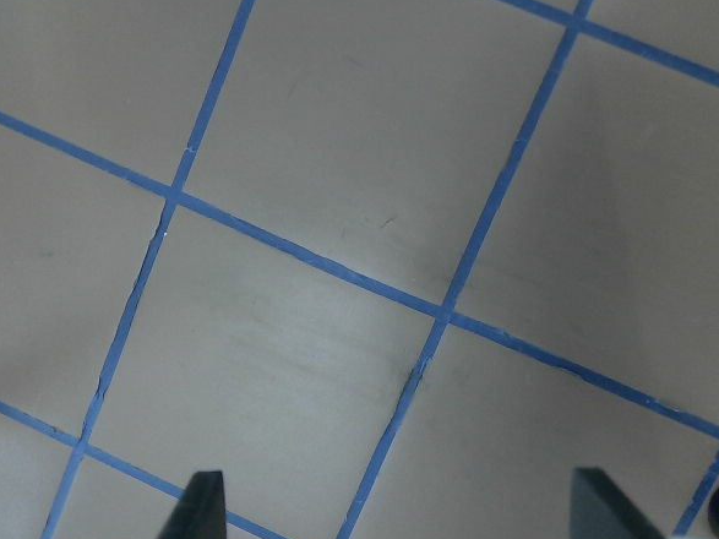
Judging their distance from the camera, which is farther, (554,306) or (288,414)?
(288,414)

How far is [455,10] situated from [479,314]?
0.23m

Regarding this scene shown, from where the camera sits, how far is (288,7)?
0.45 m

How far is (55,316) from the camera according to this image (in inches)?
19.28

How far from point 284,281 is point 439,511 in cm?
23.0

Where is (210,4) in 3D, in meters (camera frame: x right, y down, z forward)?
(-0.119, -0.212, 0.452)

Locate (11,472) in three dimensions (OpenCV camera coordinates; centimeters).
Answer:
(-31.7, 18.5, 50.8)

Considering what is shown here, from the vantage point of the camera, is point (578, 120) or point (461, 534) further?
point (461, 534)

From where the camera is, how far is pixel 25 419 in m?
0.50

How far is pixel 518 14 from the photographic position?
16.93 inches

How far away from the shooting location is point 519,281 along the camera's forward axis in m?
0.45

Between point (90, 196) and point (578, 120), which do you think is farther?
point (90, 196)

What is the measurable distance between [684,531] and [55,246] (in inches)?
22.42

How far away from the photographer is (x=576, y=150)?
1.426 feet

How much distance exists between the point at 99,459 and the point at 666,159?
53.0cm

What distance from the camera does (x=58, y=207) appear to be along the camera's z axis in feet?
1.58

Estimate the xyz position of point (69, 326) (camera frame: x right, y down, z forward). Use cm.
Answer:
(-25.3, 5.0, 48.9)

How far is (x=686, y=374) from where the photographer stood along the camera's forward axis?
441 millimetres

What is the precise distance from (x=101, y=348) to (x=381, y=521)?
28.2cm

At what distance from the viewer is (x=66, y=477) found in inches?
19.77

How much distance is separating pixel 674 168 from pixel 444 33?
201 millimetres
